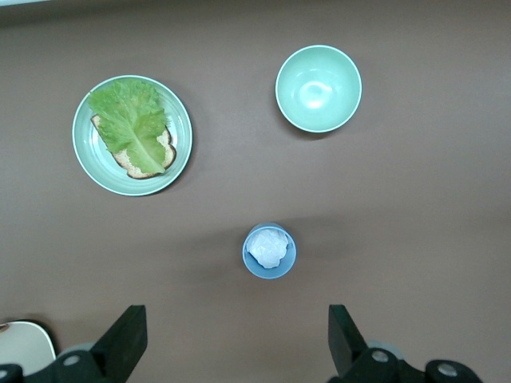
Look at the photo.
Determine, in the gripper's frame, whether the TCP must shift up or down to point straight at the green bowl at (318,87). up
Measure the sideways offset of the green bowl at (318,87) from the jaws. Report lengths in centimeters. right 11 cm
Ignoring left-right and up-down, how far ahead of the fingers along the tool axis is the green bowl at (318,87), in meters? roughly 0.38 m
